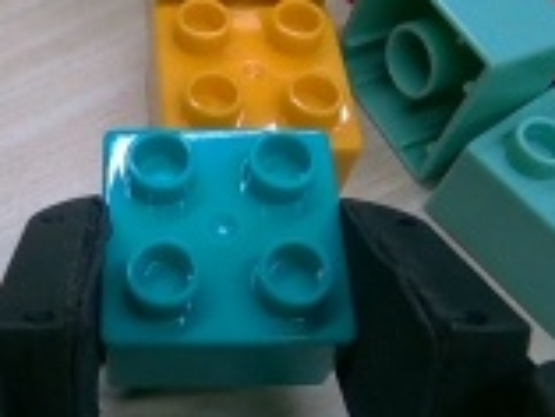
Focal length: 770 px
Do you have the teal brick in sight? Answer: yes
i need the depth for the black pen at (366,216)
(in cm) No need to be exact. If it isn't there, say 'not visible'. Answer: not visible
